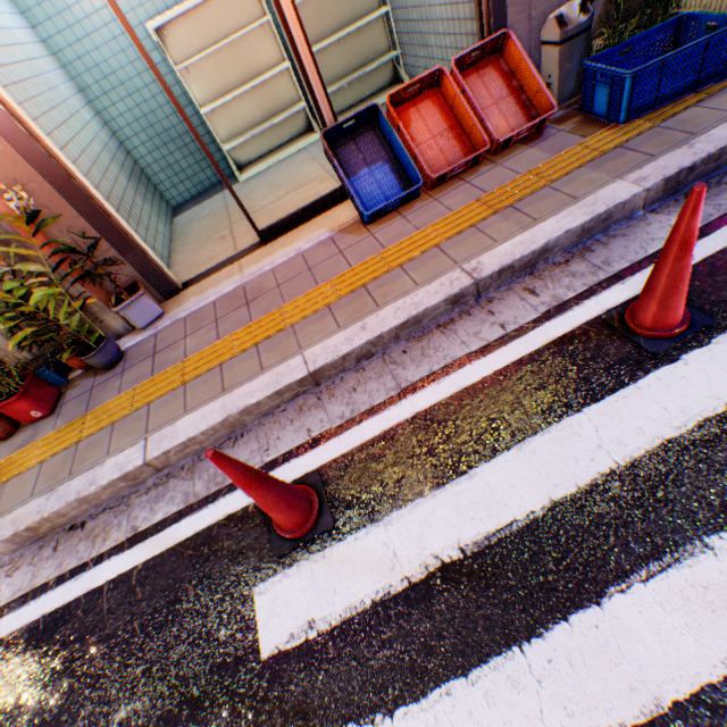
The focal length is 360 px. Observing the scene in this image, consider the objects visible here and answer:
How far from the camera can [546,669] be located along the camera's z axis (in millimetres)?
1445

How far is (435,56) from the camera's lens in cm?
488

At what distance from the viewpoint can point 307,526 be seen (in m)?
2.10

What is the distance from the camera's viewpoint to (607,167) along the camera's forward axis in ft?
9.53

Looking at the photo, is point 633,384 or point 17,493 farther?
point 17,493

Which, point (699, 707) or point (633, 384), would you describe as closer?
point (699, 707)

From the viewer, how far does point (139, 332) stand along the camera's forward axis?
13.0ft

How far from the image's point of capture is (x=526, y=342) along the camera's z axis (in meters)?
2.41

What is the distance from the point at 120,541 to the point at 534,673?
263 cm

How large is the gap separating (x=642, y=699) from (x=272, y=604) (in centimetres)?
163

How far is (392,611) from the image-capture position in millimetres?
1745

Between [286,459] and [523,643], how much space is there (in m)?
1.63

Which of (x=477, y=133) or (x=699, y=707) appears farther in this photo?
(x=477, y=133)

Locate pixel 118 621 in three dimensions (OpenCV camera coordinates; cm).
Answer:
(-148, 156, 220)

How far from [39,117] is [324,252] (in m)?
3.07

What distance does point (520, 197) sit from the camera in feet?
9.98

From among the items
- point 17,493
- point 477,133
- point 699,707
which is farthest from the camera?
point 477,133

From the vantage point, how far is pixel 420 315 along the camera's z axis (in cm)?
266

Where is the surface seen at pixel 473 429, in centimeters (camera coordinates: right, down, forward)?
(65, 40, 217)

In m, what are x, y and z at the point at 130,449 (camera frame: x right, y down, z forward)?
(-1.80, 0.66, 2.81)

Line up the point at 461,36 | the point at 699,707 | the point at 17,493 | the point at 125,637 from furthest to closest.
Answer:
the point at 461,36 → the point at 17,493 → the point at 125,637 → the point at 699,707

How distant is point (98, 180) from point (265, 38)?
3226 millimetres

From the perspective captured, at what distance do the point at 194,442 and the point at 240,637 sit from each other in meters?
1.32
